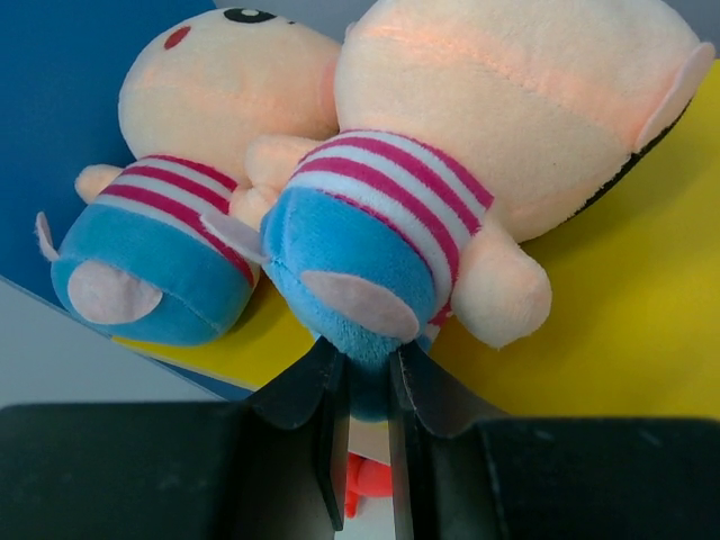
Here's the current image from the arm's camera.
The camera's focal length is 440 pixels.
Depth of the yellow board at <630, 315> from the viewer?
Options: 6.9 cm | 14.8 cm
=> 14.8 cm
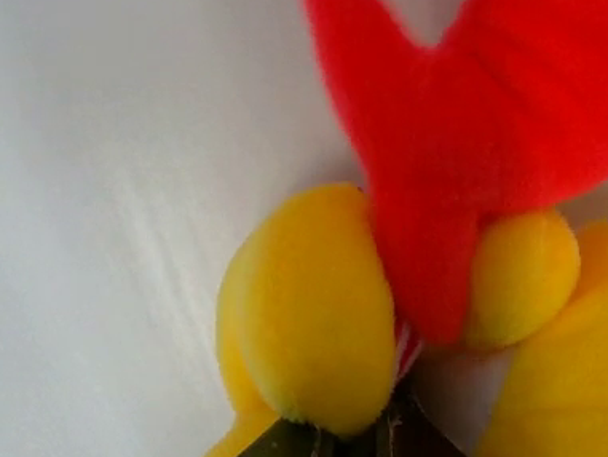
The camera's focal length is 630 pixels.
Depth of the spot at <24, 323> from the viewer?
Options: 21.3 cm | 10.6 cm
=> 21.3 cm
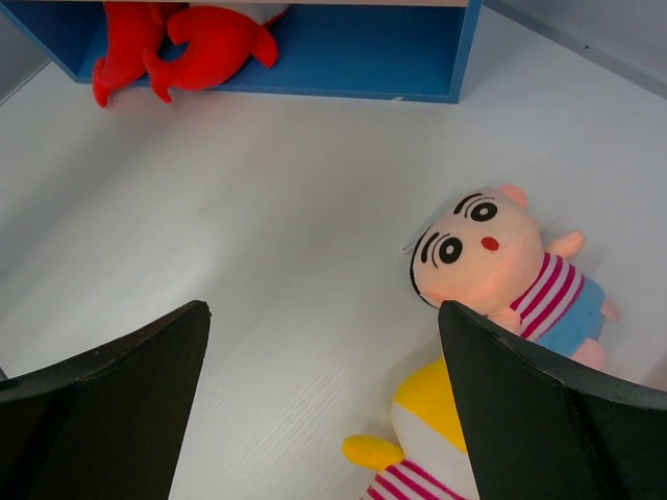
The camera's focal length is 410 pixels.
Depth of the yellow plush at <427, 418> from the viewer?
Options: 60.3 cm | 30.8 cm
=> 30.8 cm
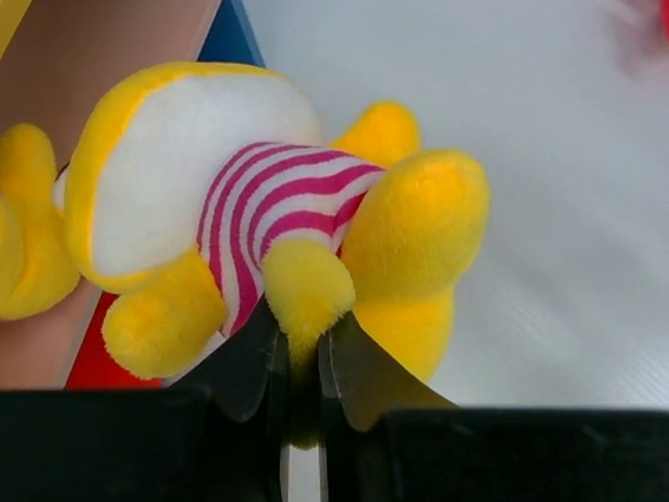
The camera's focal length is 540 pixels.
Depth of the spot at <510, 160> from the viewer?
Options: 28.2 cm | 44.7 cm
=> 44.7 cm
